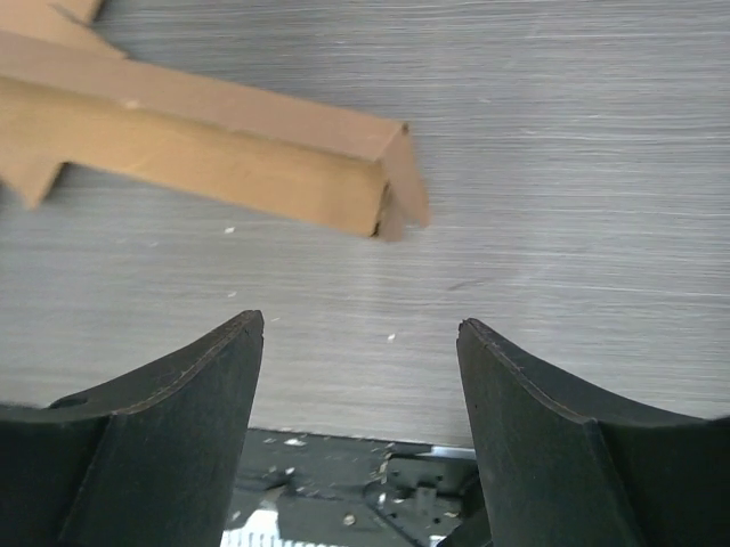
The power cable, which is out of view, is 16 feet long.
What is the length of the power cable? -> The power cable is 16 feet long.
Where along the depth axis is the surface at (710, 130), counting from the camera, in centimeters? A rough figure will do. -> 38 centimeters.
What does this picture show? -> A brown folded cardboard-like piece lies on a grey streaked surface scattered with small pale specks, with two dark gripper fingers in the foreground and some dark hardware at the bottom edge.
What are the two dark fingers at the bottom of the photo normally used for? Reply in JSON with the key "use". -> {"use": "gripping and holding objects"}
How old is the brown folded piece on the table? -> The photo can't show how old the brown folded piece is.
